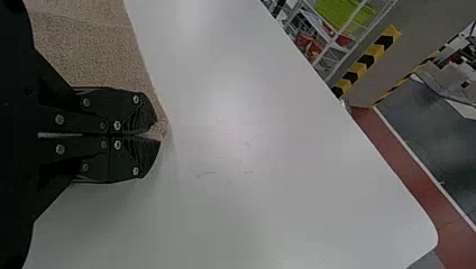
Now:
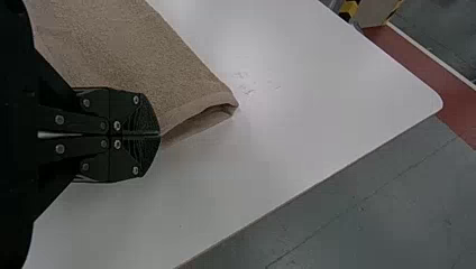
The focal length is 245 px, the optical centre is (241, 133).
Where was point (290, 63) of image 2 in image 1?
[269, 143]
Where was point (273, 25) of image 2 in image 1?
[262, 89]
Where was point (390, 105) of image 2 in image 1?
[379, 229]
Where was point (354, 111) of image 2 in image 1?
[335, 231]
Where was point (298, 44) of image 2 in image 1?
[285, 120]
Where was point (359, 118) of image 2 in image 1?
[340, 243]
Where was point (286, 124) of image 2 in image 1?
[239, 240]
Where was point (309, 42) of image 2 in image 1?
[298, 120]
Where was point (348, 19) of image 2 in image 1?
[340, 94]
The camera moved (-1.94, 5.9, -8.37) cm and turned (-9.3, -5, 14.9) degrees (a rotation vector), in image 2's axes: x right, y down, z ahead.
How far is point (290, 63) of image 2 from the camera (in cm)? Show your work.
In image 1: (269, 143)
Lens distortion: small
Corrected for the turn = (269, 143) rotated by (9.3, 5, -14.9) degrees = (288, 93)
Parallax in y = 93 - 63 = 30 px
Pixels from centre = 93 - 133 = -40 px
Depth = (focal length · move down - pixels from centre · move ahead) / parallax = (245 · 5.9 - (-40) · (-8.37)) / 30 = (1445.5 - 334.8) / 30 = 1110.7 / 30 = 37.0 cm
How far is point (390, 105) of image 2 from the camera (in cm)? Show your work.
In image 1: (379, 229)
Lens distortion: small
Corrected for the turn = (379, 229) rotated by (9.3, 5, -14.9) degrees = (418, 149)
Parallax in y = 149 - 105 = 44 px
Pixels from centre = 149 - 133 = 16 px
Depth = (focal length · move down - pixels from centre · move ahead) / parallax = (245 · 5.9 - 16 · (-8.37)) / 44 = (1445.5 - (-133.92)) / 44 = 1579.42 / 44 = 35.9 cm
